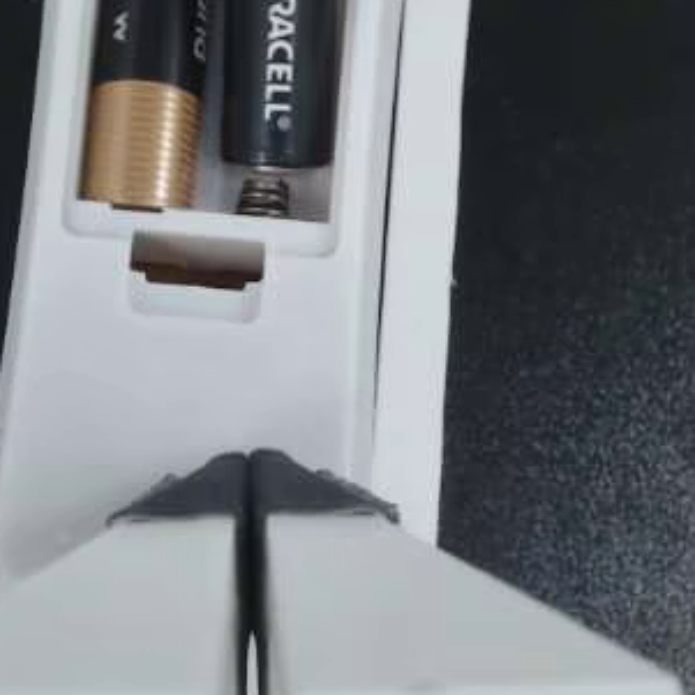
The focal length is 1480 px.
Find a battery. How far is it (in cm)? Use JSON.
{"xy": [144, 125], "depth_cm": 17.7}
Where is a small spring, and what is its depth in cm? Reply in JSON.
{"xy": [266, 195], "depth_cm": 18.2}
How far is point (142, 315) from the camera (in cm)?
17.4
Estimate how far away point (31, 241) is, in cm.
17.5
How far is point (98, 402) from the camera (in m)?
0.172
